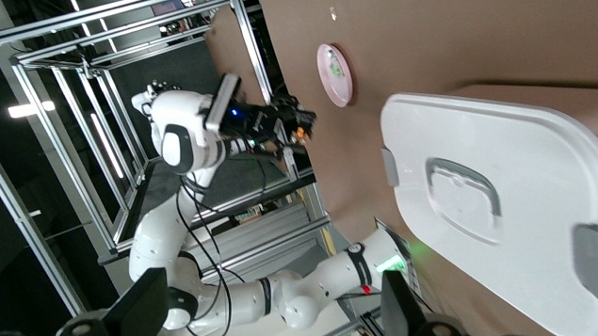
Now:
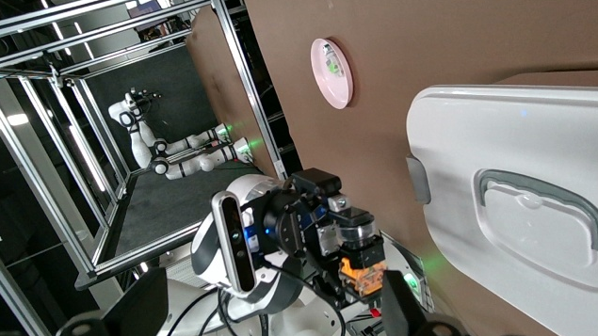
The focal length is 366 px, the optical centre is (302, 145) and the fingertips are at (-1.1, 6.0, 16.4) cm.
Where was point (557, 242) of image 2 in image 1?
[474, 211]
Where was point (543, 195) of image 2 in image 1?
[465, 176]
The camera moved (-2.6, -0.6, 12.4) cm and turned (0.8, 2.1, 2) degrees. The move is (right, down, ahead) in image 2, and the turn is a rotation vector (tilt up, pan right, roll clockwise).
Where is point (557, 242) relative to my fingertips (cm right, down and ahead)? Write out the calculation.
Same point in image 1: (474, 211)
Lens distortion: small
Corrected for the turn = (474, 211) rotated by (-0.8, -2.1, -2) degrees = (461, 209)
Parallax in x = 461 - 557 = -96 px
Pixels from centre = 461 - 302 = 159 px
Depth = (focal length * move right - pixels from centre * move ahead) / parallax = (366 * (-2.6) - 159 * 12.4) / (-96) = (-951.6 - 1971.6) / (-96) = -2923.2 / (-96) = 30.4 cm
Right of the camera ≈ 21.4 cm
Down from the camera ≈ 8.2 cm
From the fingertips = (right, down, depth) - fingertips = (21.4, 8.2, 30.4) - (-1.1, 6.0, 16.4) = (22.5, 2.2, 14.0) cm
Between the fingers? no
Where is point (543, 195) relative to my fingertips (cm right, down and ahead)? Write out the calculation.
Same point in image 1: (465, 176)
Lens distortion: small
Corrected for the turn = (465, 176) rotated by (-0.8, -2.1, -2) degrees = (450, 175)
Parallax in x = 450 - 543 = -93 px
Pixels from centre = 450 - 302 = 148 px
Depth = (focal length * move right - pixels from centre * move ahead) / parallax = (366 * (-2.6) - 148 * 12.4) / (-93) = (-951.6 - 1835.2) / (-93) = -2786.8 / (-93) = 30.0 cm
Right of the camera ≈ 20.0 cm
Down from the camera ≈ 4.1 cm
From the fingertips = (right, down, depth) - fingertips = (20.0, 4.1, 30.0) - (-1.1, 6.0, 16.4) = (21.1, -1.9, 13.6) cm
Between the fingers? no
